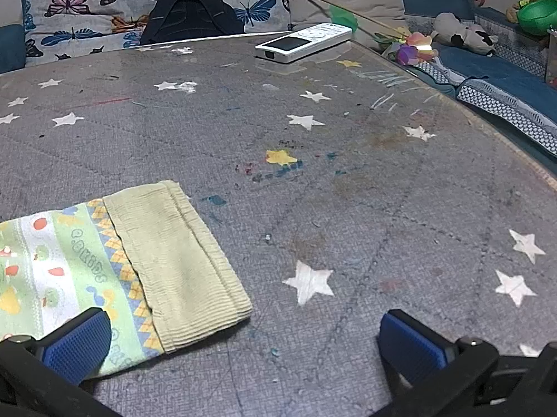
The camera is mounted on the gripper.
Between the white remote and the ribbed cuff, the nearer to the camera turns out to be the ribbed cuff.
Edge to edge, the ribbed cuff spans 4.1 cm.
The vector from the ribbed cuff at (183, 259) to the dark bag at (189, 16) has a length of 151.2 cm.
